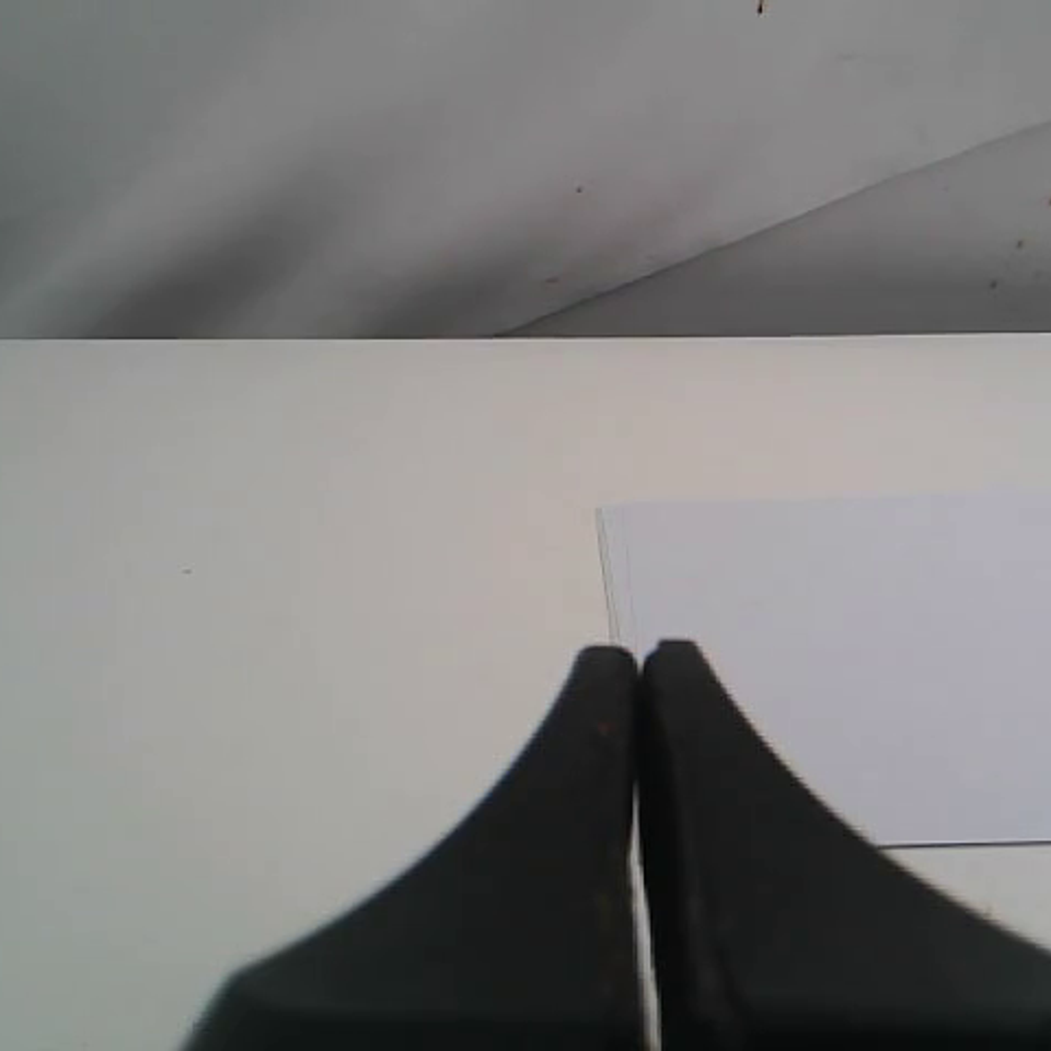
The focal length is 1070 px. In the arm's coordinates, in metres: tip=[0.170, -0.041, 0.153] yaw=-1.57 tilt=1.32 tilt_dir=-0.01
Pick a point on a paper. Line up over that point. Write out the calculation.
Paper: pixel (962, 660)
Going straight down, the gripper lands: below the image
Error right in the image: about 0.149 m
Error up in the image: about 0.253 m
Image right, in the arm's axes = (cos(yaw), sin(yaw)) = (cos(-1.57), sin(-1.57)) = (0.001, -1.000)
Image up, in the arm's axes = (-sin(yaw), cos(yaw)) = (1.000, 0.001)
Move = error right * image right + error up * image up = 0.149 * (0.001, -1.000) + 0.253 * (1.000, 0.001) = (0.253, -0.149) m
Goal = tip + move = (0.170, -0.041) + (0.253, -0.149) = (0.423, -0.190) m
Distance to move = sqrt(0.253^2 + (-0.149)^2) = 0.294 m
Lined up already (within 0.02 m)? 0.294 >= 0.02, so no
